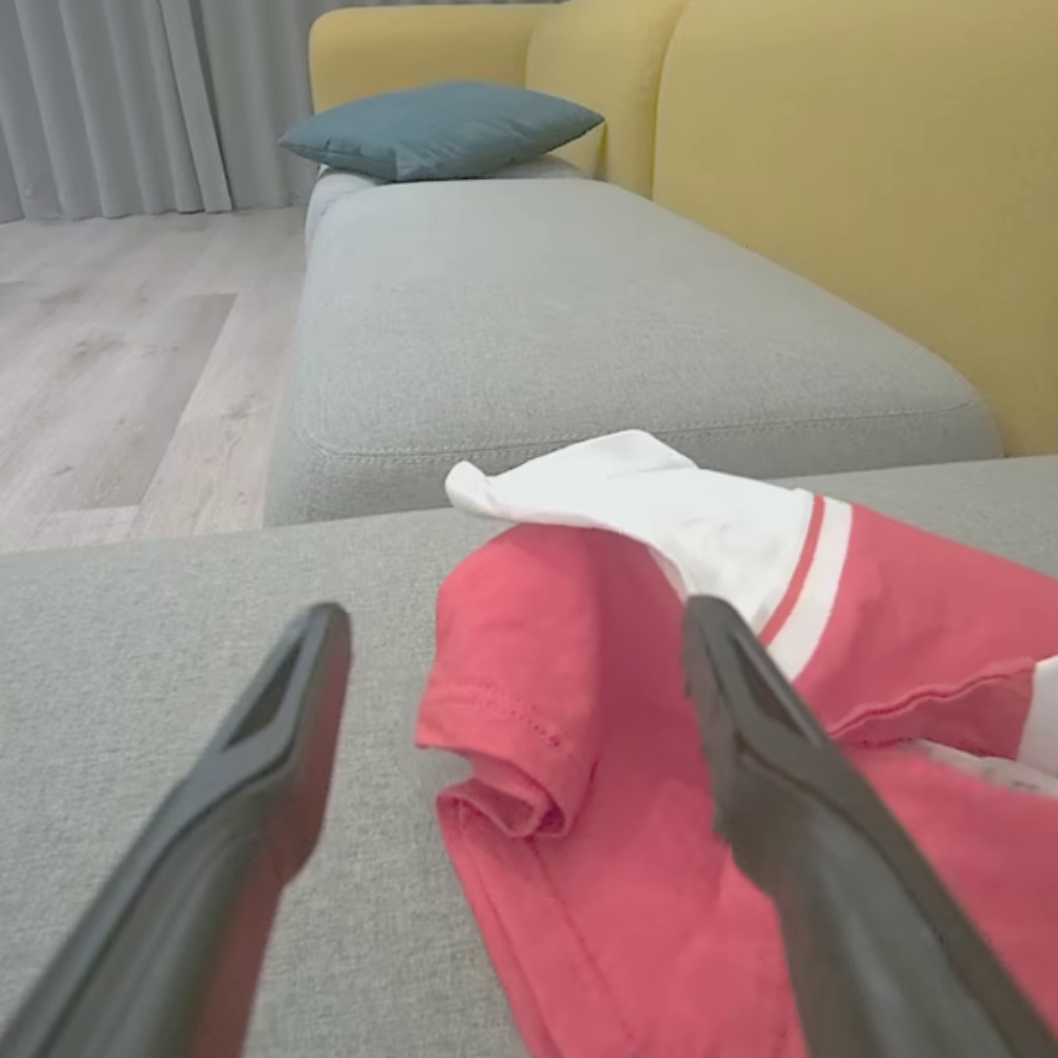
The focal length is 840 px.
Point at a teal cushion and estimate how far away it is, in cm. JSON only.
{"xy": [439, 130], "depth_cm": 153.1}
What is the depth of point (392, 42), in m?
2.498
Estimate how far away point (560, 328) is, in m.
0.686
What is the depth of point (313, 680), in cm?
9.1
